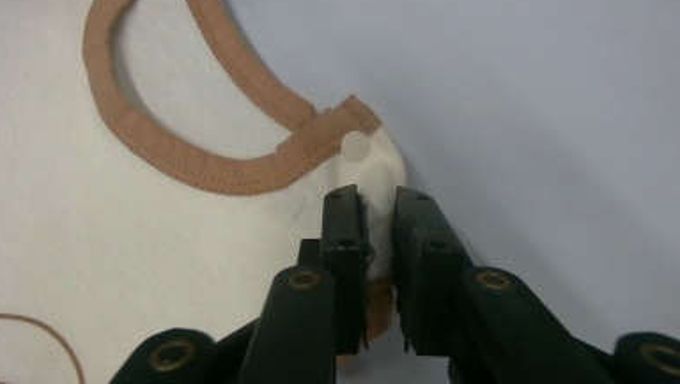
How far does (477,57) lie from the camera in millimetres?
139

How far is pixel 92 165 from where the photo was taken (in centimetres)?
12.5

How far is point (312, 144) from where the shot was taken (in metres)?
0.13

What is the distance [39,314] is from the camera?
109mm

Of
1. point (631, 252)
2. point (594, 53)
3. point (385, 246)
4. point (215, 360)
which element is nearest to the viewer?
point (215, 360)

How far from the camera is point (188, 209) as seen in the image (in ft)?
0.39

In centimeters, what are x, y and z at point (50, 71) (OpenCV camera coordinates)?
(-10.4, -4.3, 13.7)

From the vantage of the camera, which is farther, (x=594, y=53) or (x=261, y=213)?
(x=594, y=53)

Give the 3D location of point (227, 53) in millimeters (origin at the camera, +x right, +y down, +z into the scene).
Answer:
(-41, -50, 139)

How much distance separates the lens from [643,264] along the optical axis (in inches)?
4.51

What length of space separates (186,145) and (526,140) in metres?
0.11

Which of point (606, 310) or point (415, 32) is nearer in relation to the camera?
point (606, 310)

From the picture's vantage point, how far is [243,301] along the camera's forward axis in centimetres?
11.0

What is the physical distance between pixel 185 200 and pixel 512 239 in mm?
102

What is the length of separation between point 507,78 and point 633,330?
0.09 metres

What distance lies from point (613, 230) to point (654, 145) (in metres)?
0.04

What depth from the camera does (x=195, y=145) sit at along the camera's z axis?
127 millimetres

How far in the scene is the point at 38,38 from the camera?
0.14 metres

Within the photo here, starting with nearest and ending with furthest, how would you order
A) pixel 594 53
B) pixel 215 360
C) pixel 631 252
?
pixel 215 360, pixel 631 252, pixel 594 53

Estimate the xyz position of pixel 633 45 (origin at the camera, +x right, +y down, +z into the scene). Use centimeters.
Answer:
(10.7, -5.4, 14.1)

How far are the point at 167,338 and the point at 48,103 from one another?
4.61 inches

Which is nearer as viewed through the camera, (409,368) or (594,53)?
(409,368)

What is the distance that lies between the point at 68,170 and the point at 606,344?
0.17 m
